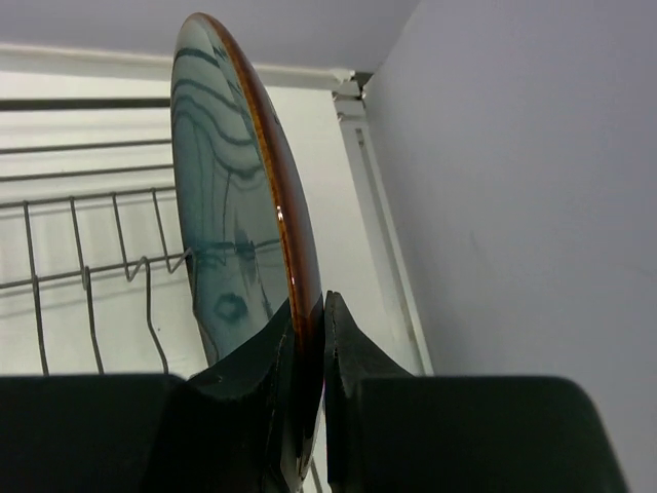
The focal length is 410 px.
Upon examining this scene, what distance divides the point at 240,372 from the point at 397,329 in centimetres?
35.5

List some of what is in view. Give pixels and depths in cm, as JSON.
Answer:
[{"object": "dark blue plate", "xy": [226, 204], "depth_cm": 20.9}]

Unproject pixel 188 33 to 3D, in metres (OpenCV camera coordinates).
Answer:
(-0.059, -0.090, 0.167)

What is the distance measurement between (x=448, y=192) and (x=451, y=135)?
0.055 m

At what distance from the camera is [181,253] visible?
34.4 centimetres

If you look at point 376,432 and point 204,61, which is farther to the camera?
point 204,61

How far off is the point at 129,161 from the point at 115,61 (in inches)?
4.45

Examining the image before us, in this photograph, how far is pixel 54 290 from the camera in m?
0.304

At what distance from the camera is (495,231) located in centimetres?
35.3

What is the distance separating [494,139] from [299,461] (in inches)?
12.38

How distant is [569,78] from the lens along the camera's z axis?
279mm

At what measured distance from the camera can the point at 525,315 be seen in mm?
333

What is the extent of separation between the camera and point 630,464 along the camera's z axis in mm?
267

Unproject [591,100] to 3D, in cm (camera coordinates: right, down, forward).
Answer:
(17.4, -9.9, 26.7)

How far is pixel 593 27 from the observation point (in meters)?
0.261

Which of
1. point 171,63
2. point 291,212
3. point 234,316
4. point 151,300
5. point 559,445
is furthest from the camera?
point 171,63

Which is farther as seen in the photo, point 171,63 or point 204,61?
point 171,63

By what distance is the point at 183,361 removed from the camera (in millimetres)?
321
